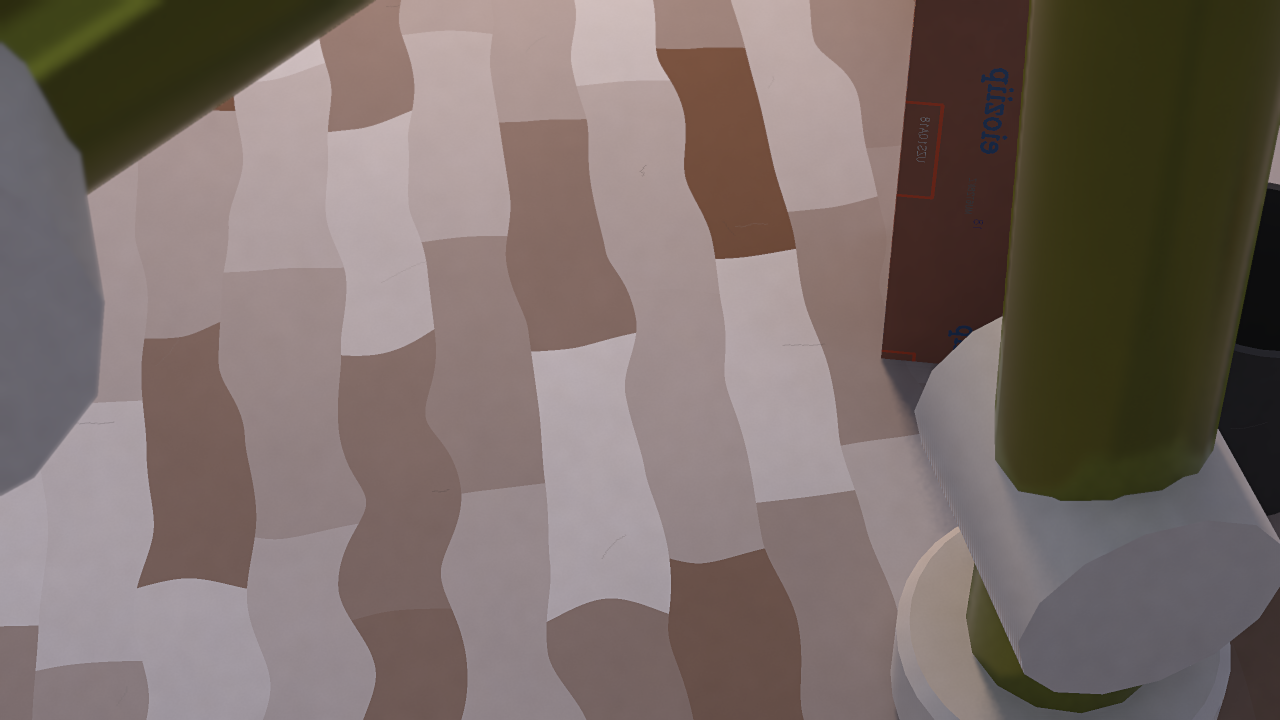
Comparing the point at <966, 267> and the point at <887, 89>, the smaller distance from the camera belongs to the point at <966, 267>.
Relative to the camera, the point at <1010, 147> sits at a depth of 79.1cm.
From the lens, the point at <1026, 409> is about 64.6cm away.
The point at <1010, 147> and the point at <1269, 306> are 13.3cm apart.
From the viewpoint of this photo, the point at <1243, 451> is 80.2cm away.
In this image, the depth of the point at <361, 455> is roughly 85.5cm.
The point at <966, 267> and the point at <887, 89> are 16.1cm apart.
